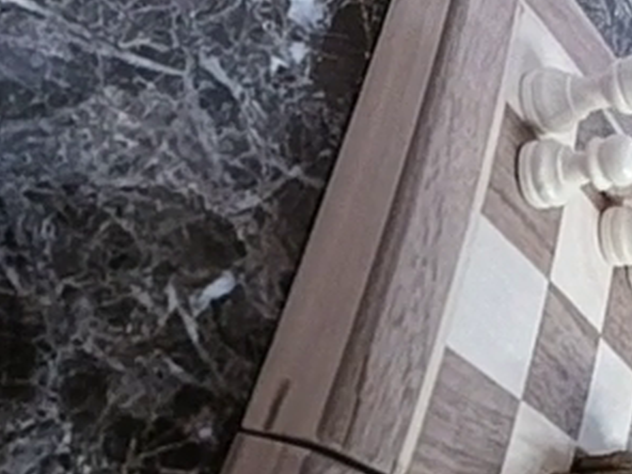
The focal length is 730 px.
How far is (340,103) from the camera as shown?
0.166 m

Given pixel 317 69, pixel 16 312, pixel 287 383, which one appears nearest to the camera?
pixel 16 312

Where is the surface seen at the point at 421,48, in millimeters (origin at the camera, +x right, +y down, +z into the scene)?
(24, -42, 159)

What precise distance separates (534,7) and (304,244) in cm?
8.9

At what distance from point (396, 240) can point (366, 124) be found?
0.112 feet

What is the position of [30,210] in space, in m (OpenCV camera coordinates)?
(-0.048, -0.005, 0.117)

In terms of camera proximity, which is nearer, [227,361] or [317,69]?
[227,361]

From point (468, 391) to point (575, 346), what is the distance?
0.046 m

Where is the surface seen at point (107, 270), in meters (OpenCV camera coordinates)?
(-0.036, 0.006, 0.125)

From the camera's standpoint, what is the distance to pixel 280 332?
145mm

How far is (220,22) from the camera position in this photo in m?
0.146

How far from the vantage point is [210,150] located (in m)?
0.142

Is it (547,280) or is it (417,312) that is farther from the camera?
(547,280)

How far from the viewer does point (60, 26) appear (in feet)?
0.404

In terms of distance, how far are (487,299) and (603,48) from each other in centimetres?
10.1

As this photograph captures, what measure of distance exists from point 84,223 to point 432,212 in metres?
0.066

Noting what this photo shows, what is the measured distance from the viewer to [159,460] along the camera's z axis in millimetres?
128

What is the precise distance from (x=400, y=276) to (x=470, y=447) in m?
0.041

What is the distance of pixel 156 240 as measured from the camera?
0.132 m

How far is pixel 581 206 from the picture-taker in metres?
0.184

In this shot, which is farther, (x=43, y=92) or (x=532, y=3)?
(x=532, y=3)

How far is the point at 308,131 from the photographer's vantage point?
0.158 m

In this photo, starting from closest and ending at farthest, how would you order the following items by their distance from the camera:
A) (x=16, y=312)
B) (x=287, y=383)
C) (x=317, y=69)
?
(x=16, y=312) → (x=287, y=383) → (x=317, y=69)
